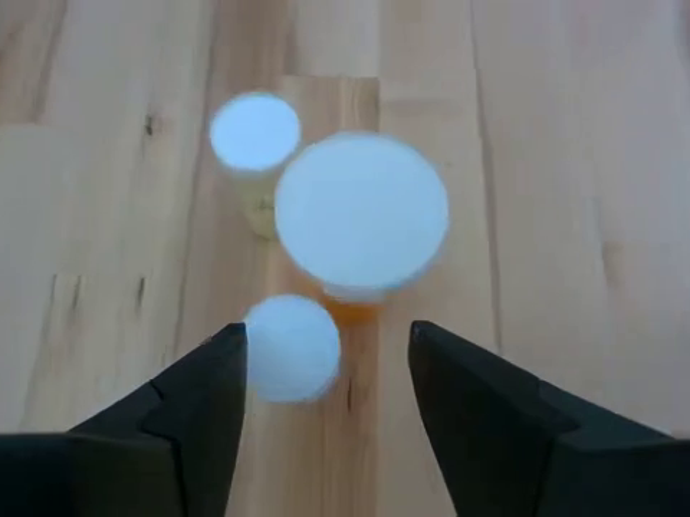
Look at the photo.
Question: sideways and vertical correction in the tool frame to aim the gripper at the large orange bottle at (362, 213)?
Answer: Go 0.010 metres to the right and 0.027 metres up.

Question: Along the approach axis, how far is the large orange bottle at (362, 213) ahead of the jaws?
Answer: Close to 0.020 metres.

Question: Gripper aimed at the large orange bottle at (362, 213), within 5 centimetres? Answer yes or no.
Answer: Yes.

